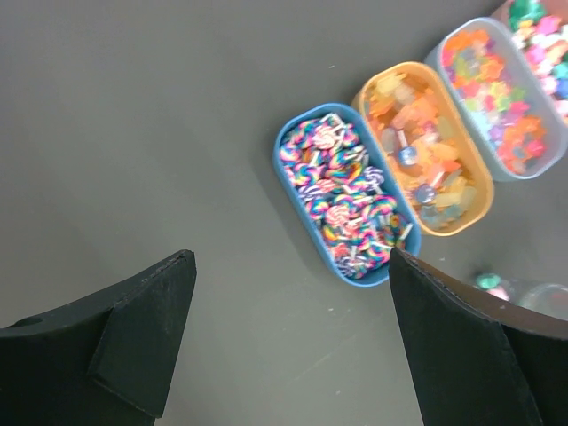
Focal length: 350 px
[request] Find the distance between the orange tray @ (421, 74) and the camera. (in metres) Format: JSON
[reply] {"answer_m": 0.385}
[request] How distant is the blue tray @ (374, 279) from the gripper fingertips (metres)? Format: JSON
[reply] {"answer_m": 0.239}
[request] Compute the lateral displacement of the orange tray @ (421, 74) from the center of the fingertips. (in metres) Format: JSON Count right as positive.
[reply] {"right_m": 0.144}
